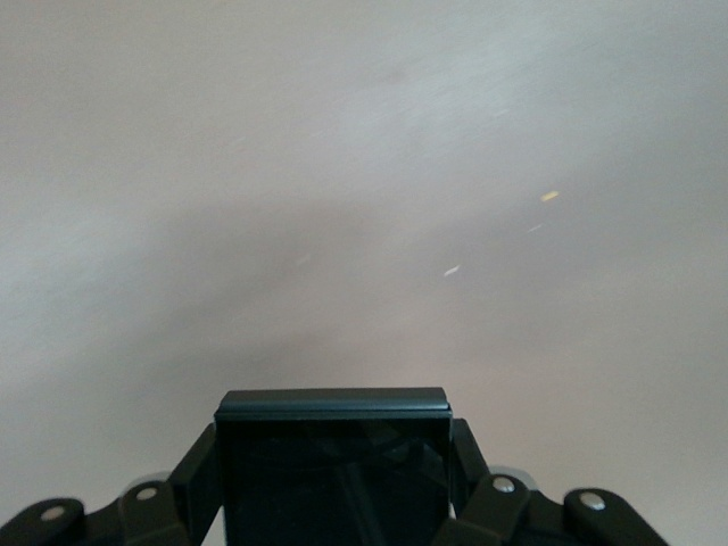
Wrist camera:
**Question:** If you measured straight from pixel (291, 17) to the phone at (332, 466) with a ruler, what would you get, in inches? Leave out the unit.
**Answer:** 9.6

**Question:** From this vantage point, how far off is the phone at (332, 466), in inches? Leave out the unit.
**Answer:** 5.3

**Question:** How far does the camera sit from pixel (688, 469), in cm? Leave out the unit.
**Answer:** 35.0

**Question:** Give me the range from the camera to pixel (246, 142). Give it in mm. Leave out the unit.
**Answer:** 268

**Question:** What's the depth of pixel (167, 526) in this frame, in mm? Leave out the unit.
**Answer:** 91

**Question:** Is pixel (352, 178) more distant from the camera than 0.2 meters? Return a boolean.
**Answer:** true

